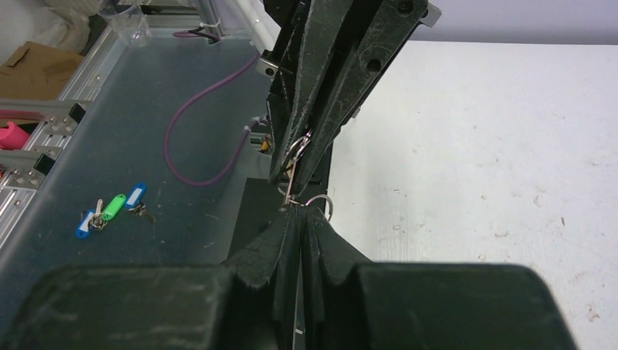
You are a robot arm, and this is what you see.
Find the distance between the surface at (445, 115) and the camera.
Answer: 565 millimeters.
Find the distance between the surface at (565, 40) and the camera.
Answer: 642 millimeters.
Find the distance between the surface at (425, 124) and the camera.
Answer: 558 millimeters.
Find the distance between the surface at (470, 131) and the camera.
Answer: 544 millimeters.
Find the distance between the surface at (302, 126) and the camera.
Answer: 168 millimeters.
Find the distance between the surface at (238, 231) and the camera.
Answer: 480 millimeters.
